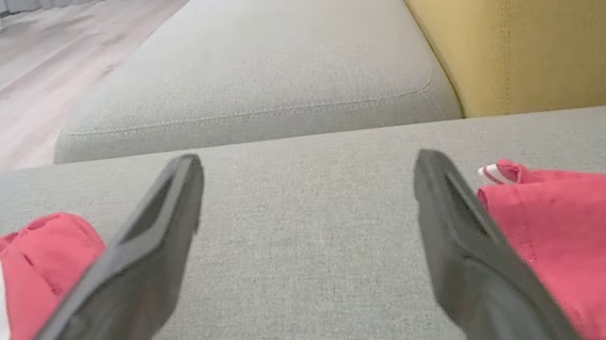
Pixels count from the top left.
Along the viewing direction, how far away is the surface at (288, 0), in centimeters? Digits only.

107.1

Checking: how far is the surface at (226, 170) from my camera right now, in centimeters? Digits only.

45.1

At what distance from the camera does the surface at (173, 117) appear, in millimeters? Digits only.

683

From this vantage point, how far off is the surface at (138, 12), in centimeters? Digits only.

320.2

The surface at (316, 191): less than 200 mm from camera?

No

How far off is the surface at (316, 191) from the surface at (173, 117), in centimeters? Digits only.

35.5

